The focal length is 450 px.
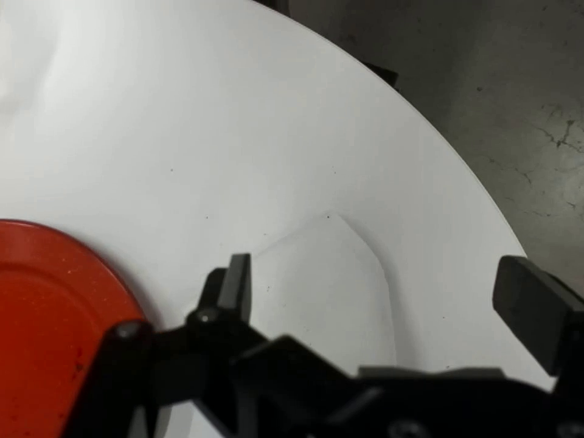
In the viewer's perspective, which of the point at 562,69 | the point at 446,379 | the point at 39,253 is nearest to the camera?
the point at 446,379

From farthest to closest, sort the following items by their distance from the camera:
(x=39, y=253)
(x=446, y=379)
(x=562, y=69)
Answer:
(x=562, y=69) > (x=39, y=253) > (x=446, y=379)

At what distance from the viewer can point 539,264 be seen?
1.20 m

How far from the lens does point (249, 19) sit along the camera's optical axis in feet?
1.21

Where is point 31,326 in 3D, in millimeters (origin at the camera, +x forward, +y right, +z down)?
(368, -215, 89)

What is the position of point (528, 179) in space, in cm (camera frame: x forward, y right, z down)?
(118.1, 62.3, -10.3)

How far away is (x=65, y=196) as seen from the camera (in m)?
0.38

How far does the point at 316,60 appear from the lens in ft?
1.20

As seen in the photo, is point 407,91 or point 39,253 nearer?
point 39,253

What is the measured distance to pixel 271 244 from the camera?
0.37m

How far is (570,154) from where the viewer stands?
3.842 feet

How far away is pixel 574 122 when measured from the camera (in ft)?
3.82

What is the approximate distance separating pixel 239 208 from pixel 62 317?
17.1 cm

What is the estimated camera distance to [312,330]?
0.36m

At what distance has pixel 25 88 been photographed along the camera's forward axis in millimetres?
380

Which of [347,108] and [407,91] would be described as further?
[407,91]

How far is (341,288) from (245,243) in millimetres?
87

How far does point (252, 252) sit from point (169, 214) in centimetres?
7.7

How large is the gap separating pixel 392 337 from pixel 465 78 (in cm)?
101.3

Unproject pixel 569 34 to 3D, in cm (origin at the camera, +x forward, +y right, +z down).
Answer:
(115.7, 71.2, -47.3)

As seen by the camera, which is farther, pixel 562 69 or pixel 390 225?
pixel 562 69

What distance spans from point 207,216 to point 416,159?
177mm

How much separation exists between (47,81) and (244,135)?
17.6cm
